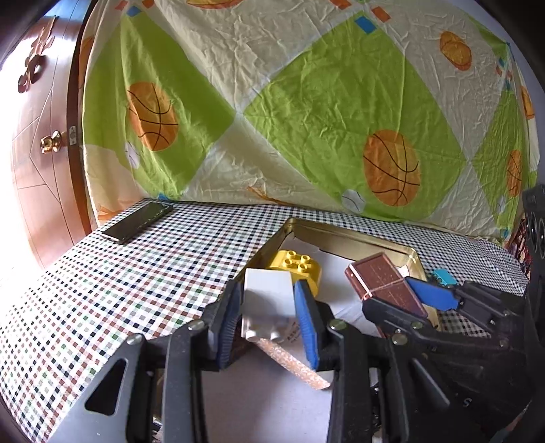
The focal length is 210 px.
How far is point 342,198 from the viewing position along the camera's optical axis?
1.396ft

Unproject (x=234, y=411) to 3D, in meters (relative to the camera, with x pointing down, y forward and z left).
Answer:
(0.129, 0.108, 0.023)

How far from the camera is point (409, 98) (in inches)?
10.94

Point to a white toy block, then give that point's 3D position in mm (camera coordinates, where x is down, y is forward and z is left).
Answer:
[269,300], at (38, 114, -2)

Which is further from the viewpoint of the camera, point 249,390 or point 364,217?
point 364,217

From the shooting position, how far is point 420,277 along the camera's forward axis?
7.87 inches

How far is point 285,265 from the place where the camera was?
0.207 metres

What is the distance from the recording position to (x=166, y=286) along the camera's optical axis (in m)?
0.228

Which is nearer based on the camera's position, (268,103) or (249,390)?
(249,390)

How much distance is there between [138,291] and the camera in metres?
0.211

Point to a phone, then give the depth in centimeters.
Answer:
[138, 221], 34.8 centimeters

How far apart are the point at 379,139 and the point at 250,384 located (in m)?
0.431

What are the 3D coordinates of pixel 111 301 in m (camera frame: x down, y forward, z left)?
(0.082, 0.189, 0.186)

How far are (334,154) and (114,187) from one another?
548 mm

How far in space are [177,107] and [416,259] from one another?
1.612 ft

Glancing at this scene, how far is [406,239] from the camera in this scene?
14.70 inches

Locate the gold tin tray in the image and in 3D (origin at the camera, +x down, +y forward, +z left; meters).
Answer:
[340,235], at (0.003, 0.285, -0.106)

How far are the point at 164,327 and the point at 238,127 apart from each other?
36.5 centimetres

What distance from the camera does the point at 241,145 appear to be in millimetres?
391

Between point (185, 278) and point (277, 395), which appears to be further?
point (185, 278)
